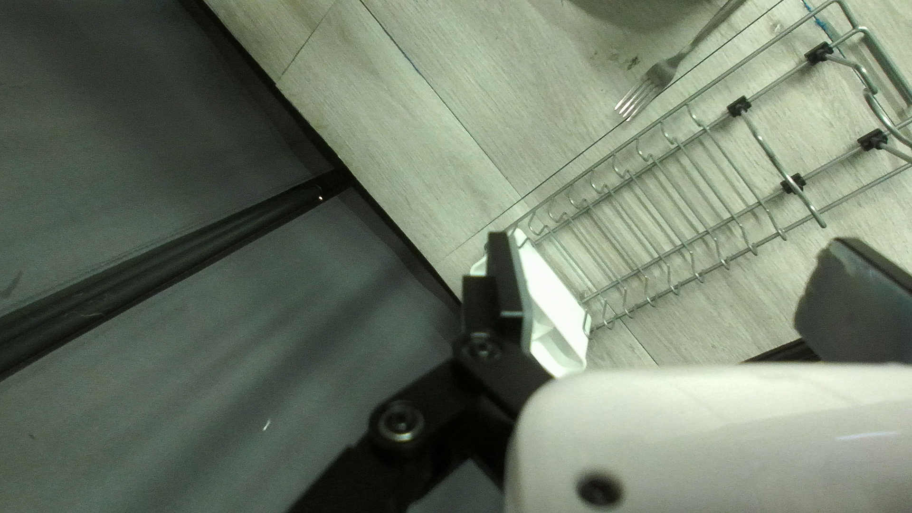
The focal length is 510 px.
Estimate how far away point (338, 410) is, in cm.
52.2
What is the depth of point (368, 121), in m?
0.624
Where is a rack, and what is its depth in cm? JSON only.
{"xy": [653, 220], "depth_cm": 54.9}
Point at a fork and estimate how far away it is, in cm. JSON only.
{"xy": [657, 79], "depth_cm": 49.4}
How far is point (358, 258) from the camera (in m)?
0.680
